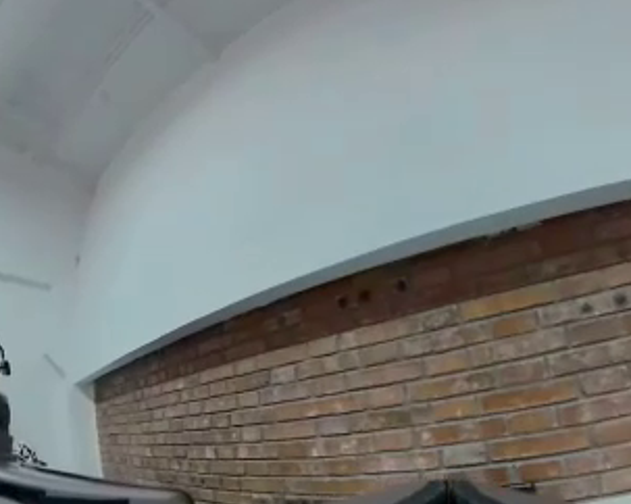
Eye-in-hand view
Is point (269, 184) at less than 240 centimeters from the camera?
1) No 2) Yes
2) Yes
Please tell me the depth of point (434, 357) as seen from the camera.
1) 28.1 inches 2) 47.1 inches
1) 28.1 inches
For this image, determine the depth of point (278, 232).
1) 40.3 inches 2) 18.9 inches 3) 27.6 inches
1) 40.3 inches
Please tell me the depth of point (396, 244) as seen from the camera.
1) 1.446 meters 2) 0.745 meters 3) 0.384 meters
2) 0.745 meters
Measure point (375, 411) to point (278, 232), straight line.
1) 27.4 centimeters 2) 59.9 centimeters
2) 59.9 centimeters
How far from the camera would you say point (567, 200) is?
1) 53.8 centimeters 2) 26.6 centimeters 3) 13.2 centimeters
1) 53.8 centimeters
